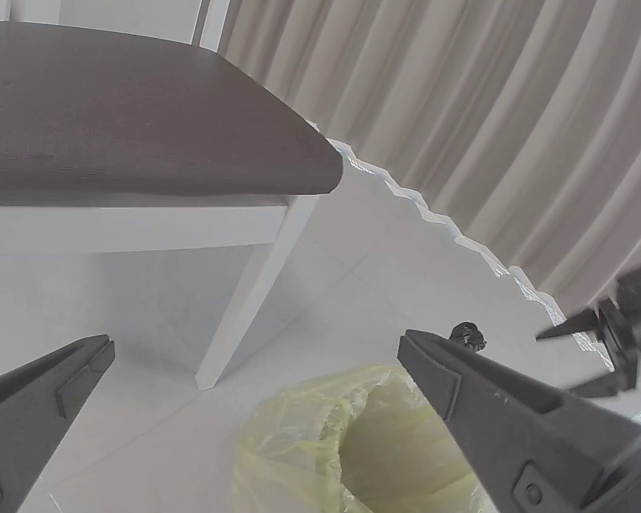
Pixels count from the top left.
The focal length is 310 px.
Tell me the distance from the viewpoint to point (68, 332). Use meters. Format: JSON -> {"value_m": 0.422}
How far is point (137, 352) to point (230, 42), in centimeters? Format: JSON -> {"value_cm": 183.6}
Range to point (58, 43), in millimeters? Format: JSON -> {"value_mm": 198}
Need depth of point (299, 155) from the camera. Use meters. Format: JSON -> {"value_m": 0.214}
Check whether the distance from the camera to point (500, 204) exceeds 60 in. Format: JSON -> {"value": false}
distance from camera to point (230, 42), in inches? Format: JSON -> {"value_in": 61.2}
